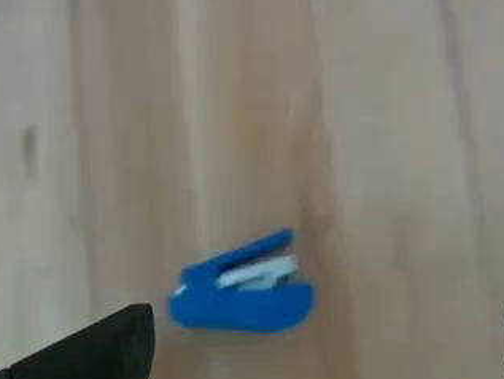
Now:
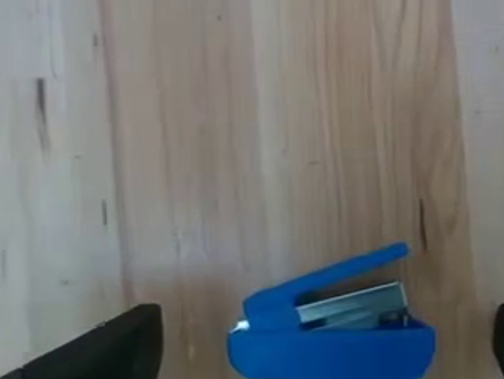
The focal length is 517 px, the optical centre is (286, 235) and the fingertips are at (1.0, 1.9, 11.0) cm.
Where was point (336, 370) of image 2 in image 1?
[247, 318]
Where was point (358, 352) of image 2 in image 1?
[262, 305]
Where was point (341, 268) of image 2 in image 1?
[250, 247]
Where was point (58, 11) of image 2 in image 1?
[43, 81]
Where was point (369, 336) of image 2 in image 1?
[270, 293]
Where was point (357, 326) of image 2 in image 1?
[262, 287]
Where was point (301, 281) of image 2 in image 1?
[222, 257]
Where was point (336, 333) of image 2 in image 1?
[247, 293]
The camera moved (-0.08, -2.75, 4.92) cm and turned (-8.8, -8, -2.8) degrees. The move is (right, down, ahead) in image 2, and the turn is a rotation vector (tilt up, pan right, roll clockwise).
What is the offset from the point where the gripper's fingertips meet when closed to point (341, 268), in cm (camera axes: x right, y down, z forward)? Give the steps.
Same point in image 1: (250, 247)
Lens distortion: small
Corrected for the turn = (250, 247) rotated by (8.8, 8, 2.8) degrees = (324, 167)
Parallax in y = 167 − 268 = -101 px
Pixels from centre = 167 − 235 = -68 px
Depth = (focal length × move down − pixels from centre × move ahead) ÷ parallax = (517 × (-2.75) − (-68) × 4.92) ÷ (-101) = (-1421.75 − (-334.56)) ÷ (-101) = -1087.19 ÷ (-101) = 10.8 cm
Right of the camera = (x − centre x) × depth ÷ focal length = (341 − 286) × 10.8 ÷ 517 = 1.1 cm
Down from the camera = (y − centre y) × depth ÷ focal length = (268 − 235) × 10.8 ÷ 517 = 0.7 cm
From the fingertips = (right, down, depth) − fingertips = (1.1, 0.7, 10.8) − (1.0, 1.9, 11.0) = (0.1, -1.2, -0.2) cm
Between the fingers? maybe
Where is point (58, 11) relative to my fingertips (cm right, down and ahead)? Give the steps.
Same point in image 1: (43, 81)
Lens distortion: small
Corrected for the turn = (43, 81) rotated by (8.8, 8, 2.8) degrees = (124, -10)
Parallax in x = 124 − 58 = 66 px
Pixels from centre = 124 − 286 = -162 px
Depth = (focal length × move right − pixels from centre × move ahead) ÷ parallax = (517 × (-0.08) − (-162) × 4.92) ÷ 66 = (-41.36 − (-797.04)) ÷ 66 = 755.68 ÷ 66 = 11.4 cm
Right of the camera = (x − centre x) × depth ÷ focal length = (58 − 286) × 11.4 ÷ 517 = -5.0 cm
Down from the camera = (y − centre y) × depth ÷ focal length = (11 − 235) × 11.4 ÷ 517 = -4.9 cm
From the fingertips = (right, down, depth) − fingertips = (-5.0, -4.9, 11.4) − (1.0, 1.9, 11.0) = (-6.0, -6.8, 0.4) cm
Between the fingers? no
